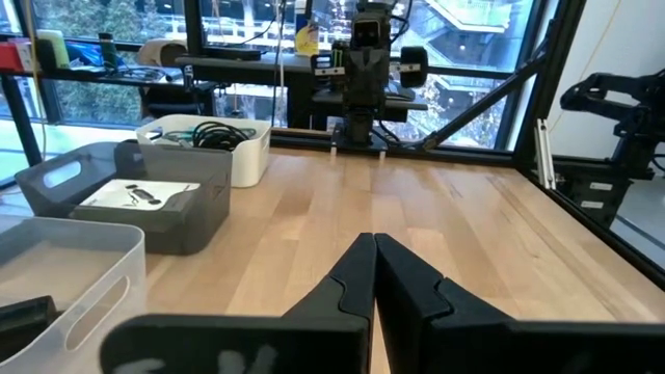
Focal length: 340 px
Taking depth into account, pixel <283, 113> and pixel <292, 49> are 56 cm apart.
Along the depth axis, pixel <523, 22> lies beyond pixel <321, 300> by 322 cm.
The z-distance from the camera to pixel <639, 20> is 219 cm.
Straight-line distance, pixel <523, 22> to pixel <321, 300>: 408 cm.
